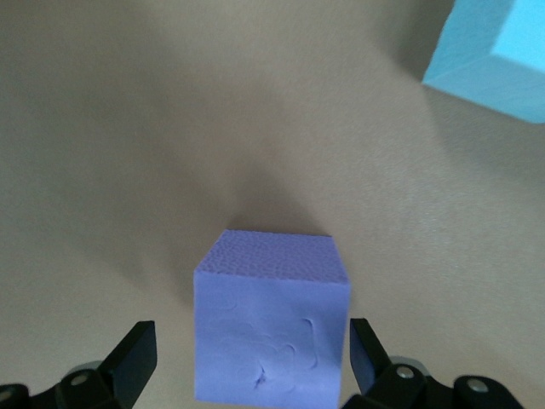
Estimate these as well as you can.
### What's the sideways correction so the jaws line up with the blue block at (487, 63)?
About 0.084 meters to the right.

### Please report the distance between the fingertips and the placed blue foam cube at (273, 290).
Estimated at 0.051 meters.

